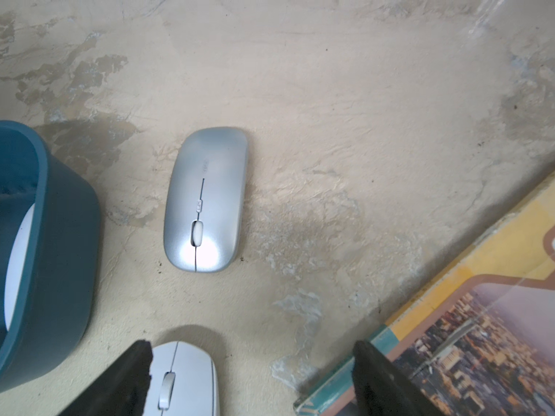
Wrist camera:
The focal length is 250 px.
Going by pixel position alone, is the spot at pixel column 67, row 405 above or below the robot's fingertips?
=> below
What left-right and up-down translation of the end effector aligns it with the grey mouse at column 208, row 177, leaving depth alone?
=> left: 33 millimetres, then up: 32 millimetres
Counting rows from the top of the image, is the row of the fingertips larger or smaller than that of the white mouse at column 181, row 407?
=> smaller
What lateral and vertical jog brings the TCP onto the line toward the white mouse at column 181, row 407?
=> left: 41 millimetres, then down: 64 millimetres
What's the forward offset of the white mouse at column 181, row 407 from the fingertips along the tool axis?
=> 17 millimetres
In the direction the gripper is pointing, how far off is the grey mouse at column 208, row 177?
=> 110 millimetres
